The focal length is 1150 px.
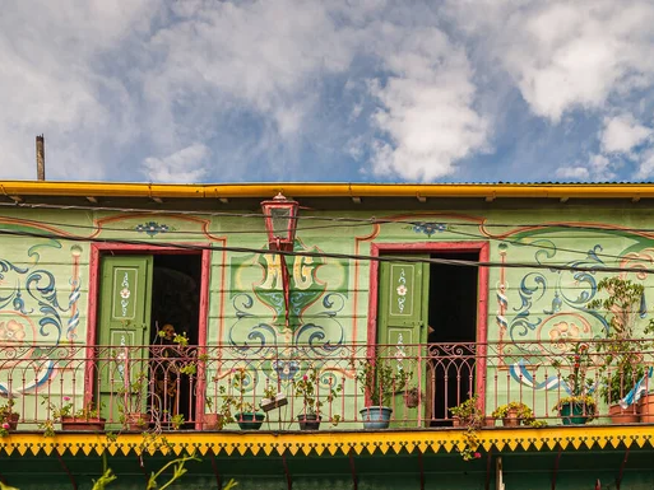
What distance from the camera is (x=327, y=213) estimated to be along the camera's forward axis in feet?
43.7

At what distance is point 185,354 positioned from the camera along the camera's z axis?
41.0 feet

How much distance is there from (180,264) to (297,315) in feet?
14.1

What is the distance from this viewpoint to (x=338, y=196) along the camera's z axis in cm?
1312

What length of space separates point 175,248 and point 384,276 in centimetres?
246

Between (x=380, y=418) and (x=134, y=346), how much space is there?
269 cm

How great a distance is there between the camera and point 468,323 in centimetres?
1731

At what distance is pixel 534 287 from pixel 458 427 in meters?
2.08

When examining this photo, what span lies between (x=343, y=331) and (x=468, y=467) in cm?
207

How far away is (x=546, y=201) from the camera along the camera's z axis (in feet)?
43.0

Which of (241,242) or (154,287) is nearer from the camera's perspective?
(241,242)

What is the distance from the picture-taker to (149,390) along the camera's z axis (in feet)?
42.8

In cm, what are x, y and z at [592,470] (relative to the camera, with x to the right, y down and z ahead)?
(282, 240, 1216)

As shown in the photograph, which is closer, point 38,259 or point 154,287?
point 38,259

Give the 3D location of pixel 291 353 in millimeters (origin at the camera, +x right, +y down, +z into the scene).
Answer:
(-401, 1217, 12896)

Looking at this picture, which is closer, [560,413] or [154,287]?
[560,413]

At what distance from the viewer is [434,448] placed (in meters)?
11.7

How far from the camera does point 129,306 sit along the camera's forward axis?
1324 cm

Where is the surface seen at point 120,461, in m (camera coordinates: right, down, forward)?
(-2.26, 2.37, 12.58)

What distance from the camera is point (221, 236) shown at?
13.4m

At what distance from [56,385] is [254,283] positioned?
2.50 m
